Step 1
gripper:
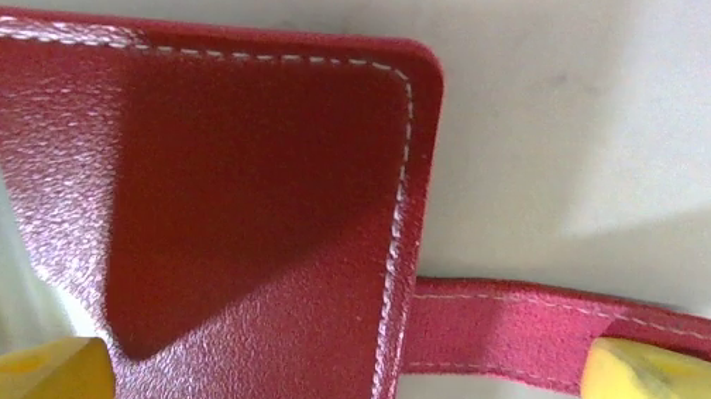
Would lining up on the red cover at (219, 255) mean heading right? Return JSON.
{"result": false}

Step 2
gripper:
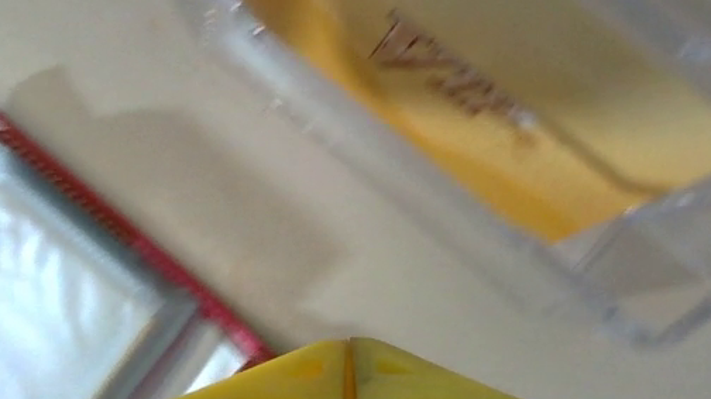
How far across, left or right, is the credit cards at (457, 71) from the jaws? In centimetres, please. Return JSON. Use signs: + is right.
{"right_cm": 1.7}

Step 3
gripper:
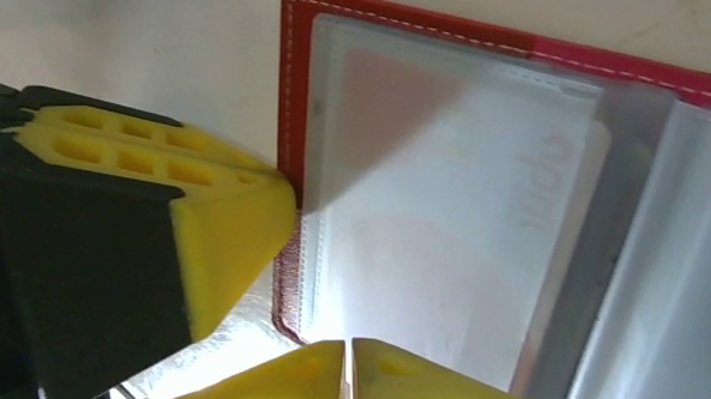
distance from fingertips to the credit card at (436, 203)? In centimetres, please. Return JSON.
{"result_cm": 3.6}

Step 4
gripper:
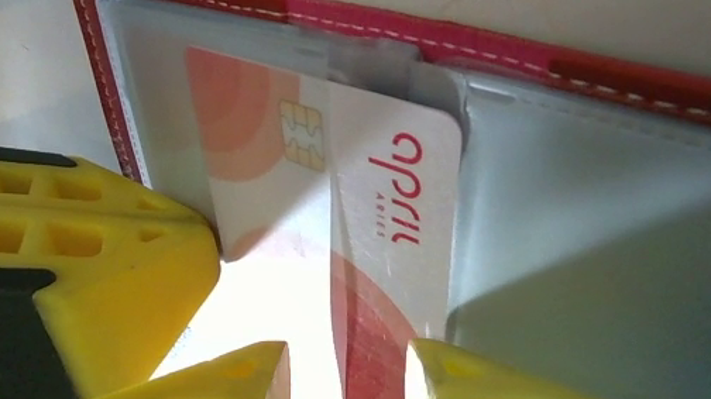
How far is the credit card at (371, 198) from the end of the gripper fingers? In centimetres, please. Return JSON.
{"result_cm": 3.0}

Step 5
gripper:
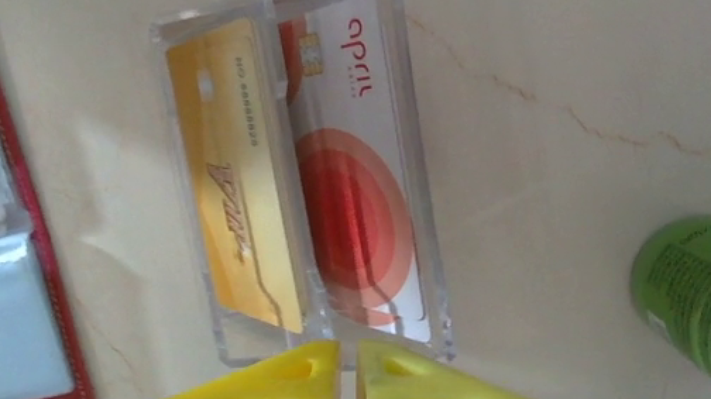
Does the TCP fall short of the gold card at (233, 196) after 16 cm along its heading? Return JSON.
{"result": false}

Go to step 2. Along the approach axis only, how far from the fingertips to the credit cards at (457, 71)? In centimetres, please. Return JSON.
{"result_cm": 1.6}

